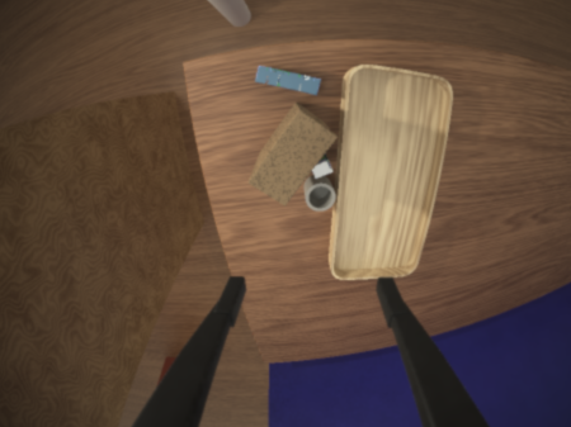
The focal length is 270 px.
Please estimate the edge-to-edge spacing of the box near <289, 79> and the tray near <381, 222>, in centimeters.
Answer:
3.2
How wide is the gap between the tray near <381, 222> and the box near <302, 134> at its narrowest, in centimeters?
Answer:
2.3
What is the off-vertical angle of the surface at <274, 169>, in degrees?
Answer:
90
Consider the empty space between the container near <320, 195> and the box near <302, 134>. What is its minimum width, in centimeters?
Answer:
3.2
